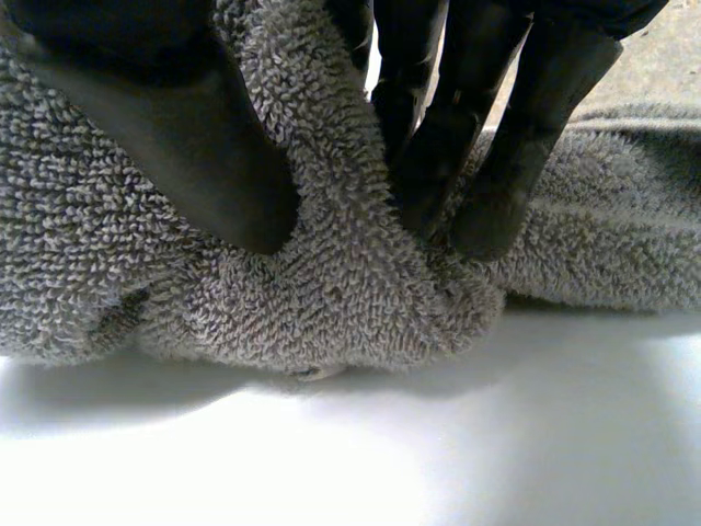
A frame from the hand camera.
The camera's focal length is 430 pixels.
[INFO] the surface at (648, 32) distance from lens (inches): 20
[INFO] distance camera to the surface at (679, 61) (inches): 20
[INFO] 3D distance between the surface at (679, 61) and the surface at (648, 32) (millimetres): 51
